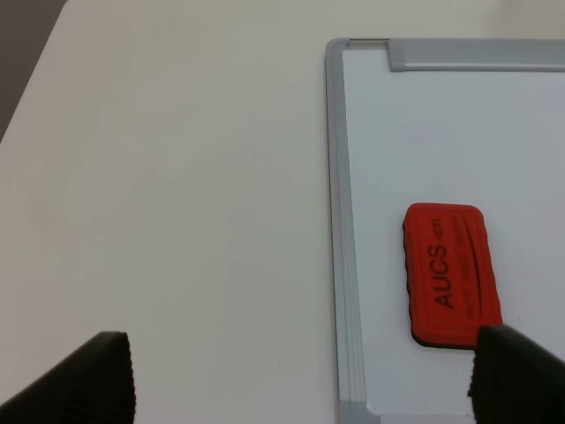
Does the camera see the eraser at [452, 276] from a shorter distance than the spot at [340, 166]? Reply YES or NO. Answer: YES.
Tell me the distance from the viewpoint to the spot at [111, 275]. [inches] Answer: 16
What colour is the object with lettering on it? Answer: It is red.
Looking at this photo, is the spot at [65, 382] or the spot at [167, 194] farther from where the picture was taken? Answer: spot at [167, 194]
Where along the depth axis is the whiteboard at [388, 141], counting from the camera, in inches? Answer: 19
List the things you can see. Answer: A whiteboard, an eraser, a pale surface and two dark gripper fingers.
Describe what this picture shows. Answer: A red eraser marked AUCS lies on a grey-framed whiteboard on a pale surface, with dark gripper fingertips at the lower corners.
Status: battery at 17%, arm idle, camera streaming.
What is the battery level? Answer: 17%
